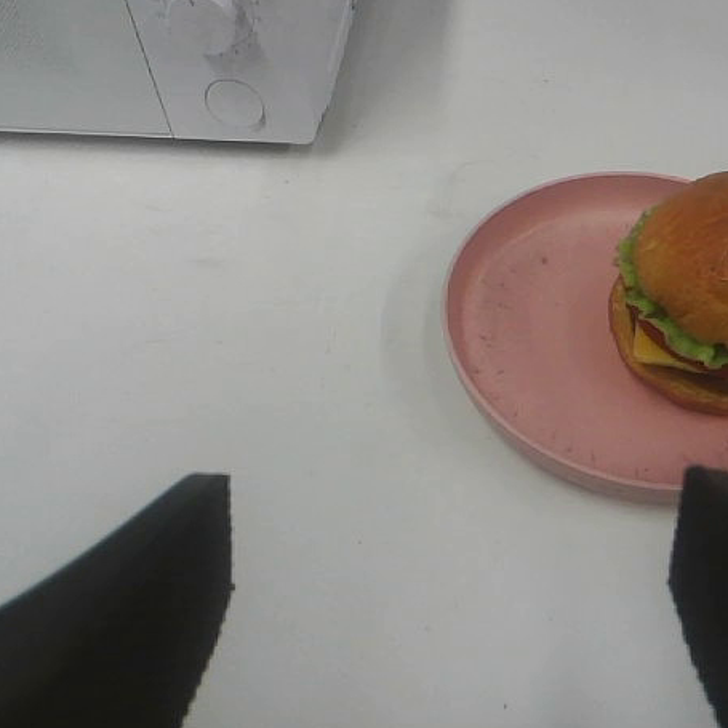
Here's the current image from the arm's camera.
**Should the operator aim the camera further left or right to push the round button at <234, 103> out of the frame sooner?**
right

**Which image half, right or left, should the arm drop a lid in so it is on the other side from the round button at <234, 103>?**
right

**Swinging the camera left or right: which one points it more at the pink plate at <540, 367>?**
right

